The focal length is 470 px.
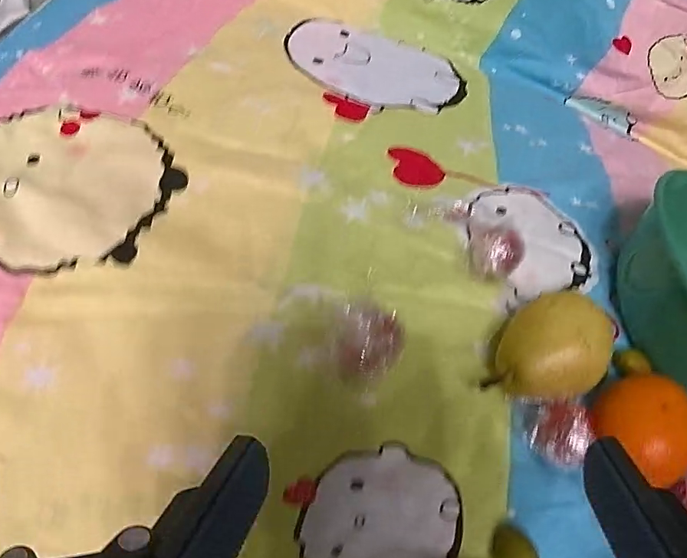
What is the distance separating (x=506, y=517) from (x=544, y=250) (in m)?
0.18

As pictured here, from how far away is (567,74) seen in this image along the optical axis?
0.47 metres

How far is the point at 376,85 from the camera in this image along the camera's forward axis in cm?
35.8

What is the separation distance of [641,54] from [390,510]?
547mm

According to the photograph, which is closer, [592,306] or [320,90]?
[592,306]

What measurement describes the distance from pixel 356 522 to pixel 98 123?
10.40 inches

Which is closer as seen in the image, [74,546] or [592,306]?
[74,546]

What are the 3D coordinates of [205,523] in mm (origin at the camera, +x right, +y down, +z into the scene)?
(-29, 47, 81)

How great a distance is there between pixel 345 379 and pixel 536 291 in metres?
0.14

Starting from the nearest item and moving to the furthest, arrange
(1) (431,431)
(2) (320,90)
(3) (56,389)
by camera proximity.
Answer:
(3) (56,389)
(1) (431,431)
(2) (320,90)

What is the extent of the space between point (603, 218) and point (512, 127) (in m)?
0.11

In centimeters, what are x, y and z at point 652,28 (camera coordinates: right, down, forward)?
(34.9, -31.6, 41.6)

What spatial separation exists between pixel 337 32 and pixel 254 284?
0.966 ft

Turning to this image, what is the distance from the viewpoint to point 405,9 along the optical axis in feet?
1.46

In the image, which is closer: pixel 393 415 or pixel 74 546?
pixel 74 546

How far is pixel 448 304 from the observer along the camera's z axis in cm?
24.4

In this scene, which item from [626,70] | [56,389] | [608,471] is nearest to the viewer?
[608,471]

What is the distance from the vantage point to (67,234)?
208mm

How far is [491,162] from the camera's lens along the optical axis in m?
0.34

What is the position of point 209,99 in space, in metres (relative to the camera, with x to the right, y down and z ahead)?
(-0.094, -0.121, 0.294)

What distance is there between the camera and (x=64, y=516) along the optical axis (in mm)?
140

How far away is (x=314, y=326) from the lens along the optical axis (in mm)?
217

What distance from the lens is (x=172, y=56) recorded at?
1.027ft
